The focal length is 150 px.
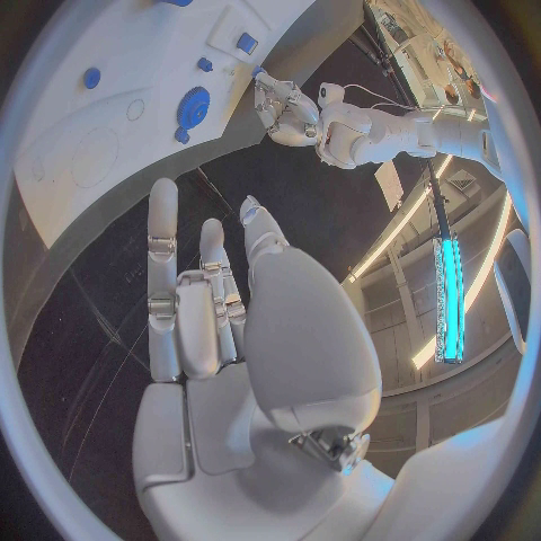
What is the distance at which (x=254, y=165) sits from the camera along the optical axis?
0.92 m

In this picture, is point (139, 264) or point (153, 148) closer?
point (153, 148)

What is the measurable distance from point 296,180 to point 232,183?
1.433 feet

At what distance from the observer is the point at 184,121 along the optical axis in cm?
17.1

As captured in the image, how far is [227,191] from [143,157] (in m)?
0.88

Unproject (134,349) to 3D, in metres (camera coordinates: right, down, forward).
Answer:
(-0.554, 0.273, 0.469)

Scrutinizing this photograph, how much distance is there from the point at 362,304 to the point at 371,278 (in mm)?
599

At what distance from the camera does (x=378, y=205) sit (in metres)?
0.96

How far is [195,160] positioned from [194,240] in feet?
1.74

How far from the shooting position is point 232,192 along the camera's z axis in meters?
0.99

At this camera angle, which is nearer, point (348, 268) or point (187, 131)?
point (187, 131)

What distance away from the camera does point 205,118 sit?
228 millimetres

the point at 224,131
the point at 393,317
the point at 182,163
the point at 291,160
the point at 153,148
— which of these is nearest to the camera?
the point at 153,148

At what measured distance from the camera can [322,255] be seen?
3.666ft

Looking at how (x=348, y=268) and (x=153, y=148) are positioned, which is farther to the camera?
(x=348, y=268)

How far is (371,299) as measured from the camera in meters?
2.72

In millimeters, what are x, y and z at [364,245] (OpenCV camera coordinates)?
(808, -160, 1079)

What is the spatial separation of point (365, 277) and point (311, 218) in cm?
282.5

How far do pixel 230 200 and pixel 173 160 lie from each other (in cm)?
80.0

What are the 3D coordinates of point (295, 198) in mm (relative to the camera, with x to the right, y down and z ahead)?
(210, -389, 991)

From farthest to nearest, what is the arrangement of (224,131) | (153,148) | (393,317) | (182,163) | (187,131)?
(393,317) → (224,131) → (182,163) → (187,131) → (153,148)

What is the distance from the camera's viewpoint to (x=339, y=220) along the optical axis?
1024mm

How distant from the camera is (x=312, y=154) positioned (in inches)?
34.12
